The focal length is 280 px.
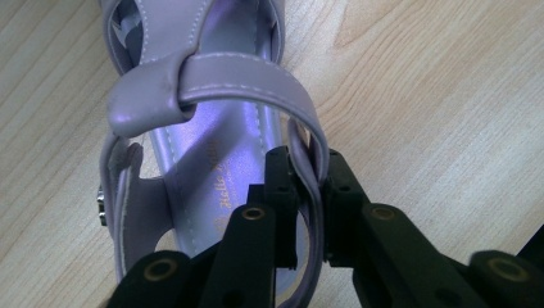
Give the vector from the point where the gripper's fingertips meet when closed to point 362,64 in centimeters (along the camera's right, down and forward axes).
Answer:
(3.2, -4.9, 1.4)

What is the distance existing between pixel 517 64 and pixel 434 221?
0.271ft

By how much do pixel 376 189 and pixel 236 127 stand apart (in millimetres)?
71

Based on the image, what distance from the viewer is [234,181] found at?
0.112 m

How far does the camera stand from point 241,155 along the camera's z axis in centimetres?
11.0

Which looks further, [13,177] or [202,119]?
[13,177]

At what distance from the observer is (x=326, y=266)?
5.04 inches

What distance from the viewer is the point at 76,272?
0.424 ft

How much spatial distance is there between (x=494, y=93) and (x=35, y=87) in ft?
0.696

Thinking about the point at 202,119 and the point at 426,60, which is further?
the point at 426,60

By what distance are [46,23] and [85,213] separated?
0.088 m

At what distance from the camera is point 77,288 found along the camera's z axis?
130mm

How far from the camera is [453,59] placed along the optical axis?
0.421 ft

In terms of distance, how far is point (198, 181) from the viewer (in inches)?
4.34

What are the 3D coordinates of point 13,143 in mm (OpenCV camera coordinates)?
(-119, -5, 127)

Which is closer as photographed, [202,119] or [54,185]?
[202,119]

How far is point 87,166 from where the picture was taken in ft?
0.419

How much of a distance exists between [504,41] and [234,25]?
12.5 cm

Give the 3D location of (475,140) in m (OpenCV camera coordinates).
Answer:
(0.095, -0.006, 0.130)

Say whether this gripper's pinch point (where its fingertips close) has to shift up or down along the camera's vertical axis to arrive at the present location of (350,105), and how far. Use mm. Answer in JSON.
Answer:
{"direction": "up", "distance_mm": 30}

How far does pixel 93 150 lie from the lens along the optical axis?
0.128 meters

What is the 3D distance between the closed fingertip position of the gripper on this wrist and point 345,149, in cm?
3.0

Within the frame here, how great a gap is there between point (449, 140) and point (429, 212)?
0.115 feet

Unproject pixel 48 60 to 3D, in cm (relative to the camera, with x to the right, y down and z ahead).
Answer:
(-10.2, -4.3, 12.6)

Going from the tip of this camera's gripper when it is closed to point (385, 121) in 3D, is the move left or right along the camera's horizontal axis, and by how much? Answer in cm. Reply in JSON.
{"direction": "right", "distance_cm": 4.3}
